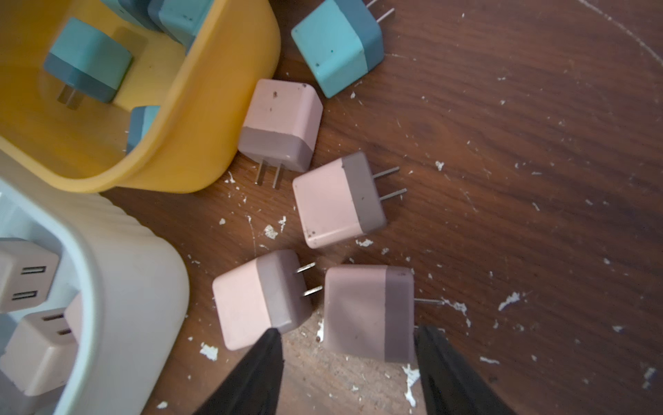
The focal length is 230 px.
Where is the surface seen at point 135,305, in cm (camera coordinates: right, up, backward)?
(-10.6, -4.6, -11.9)

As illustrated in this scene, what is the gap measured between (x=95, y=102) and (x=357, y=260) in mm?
267

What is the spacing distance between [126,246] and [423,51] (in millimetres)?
220

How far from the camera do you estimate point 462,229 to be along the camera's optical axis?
0.143 metres

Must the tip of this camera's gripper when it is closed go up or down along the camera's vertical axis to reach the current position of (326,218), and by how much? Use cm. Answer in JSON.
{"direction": "up", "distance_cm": 4.5}

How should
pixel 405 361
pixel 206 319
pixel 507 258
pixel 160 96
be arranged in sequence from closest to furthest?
pixel 405 361 < pixel 507 258 < pixel 206 319 < pixel 160 96

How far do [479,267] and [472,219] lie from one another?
0.027 metres

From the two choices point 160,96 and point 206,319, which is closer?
point 206,319

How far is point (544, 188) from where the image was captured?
13.8cm

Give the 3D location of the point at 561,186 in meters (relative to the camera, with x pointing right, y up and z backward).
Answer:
(0.130, 0.013, -0.137)

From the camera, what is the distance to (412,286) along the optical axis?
122 mm

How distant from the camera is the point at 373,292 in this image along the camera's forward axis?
123 mm

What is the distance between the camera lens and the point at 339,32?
0.482ft

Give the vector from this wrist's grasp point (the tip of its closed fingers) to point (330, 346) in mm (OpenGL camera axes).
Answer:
(-7, -18, -29)

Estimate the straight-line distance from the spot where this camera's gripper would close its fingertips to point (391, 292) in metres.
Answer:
0.037

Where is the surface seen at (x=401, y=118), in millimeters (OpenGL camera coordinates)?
(42, 59, -162)

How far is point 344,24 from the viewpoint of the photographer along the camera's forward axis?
14.6cm

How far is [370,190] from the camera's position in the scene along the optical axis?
0.131 meters

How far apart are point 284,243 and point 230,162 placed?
0.221ft

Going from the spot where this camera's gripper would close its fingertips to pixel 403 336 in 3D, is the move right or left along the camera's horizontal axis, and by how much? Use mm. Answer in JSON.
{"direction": "right", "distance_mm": 31}

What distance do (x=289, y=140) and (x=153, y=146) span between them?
0.068 m

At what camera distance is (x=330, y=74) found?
0.492 ft

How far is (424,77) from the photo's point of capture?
16.4 centimetres

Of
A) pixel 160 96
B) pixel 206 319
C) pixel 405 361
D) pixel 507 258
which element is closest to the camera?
pixel 405 361

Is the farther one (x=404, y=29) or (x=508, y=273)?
(x=404, y=29)

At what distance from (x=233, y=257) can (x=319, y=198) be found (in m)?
0.082

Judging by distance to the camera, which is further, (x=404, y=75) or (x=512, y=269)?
(x=404, y=75)
